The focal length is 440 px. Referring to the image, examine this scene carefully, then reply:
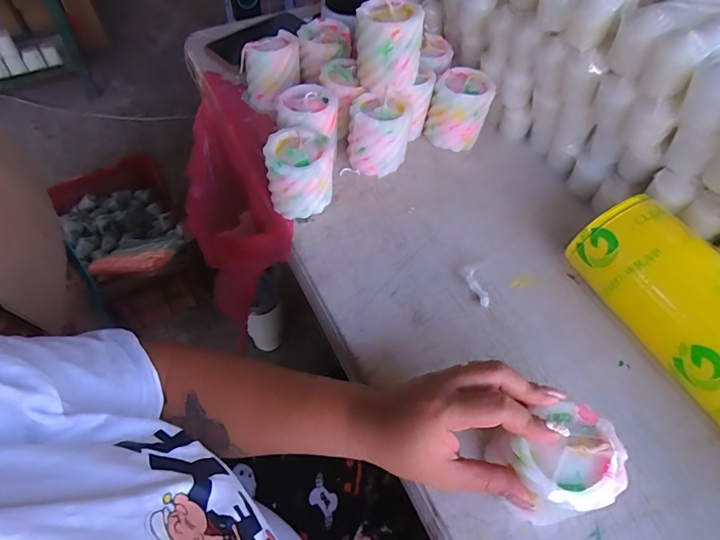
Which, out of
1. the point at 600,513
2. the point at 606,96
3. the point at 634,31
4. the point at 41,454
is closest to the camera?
the point at 41,454

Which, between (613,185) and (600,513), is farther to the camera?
(613,185)

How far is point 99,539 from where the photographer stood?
6.83 inches

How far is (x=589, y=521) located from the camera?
13.13 inches

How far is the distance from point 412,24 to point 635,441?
427mm

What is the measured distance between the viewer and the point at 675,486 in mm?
358

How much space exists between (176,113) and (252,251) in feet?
4.74

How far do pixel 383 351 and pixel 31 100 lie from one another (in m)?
2.02

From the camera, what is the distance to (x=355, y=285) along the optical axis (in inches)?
17.09

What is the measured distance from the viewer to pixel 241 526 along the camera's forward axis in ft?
0.79

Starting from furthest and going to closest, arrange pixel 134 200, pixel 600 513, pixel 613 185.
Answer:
pixel 134 200 > pixel 613 185 > pixel 600 513

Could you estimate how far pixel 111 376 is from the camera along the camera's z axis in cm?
28.4

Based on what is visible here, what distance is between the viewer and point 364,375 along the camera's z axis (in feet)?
1.27

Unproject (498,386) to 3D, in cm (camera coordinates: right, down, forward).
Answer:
(8.9, 7.6, 29.5)

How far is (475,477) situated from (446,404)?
0.175 ft

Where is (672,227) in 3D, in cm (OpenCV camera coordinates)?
(25.7, -3.5, 38.5)

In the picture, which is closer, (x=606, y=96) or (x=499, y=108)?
(x=606, y=96)

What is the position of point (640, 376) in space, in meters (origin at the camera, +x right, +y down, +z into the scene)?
(0.248, 0.095, 0.413)

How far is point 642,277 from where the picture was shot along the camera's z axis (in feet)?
1.26

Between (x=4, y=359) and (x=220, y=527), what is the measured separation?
137mm

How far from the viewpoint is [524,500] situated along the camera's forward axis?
28.7cm

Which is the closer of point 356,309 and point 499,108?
point 356,309

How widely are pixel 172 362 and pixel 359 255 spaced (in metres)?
0.21
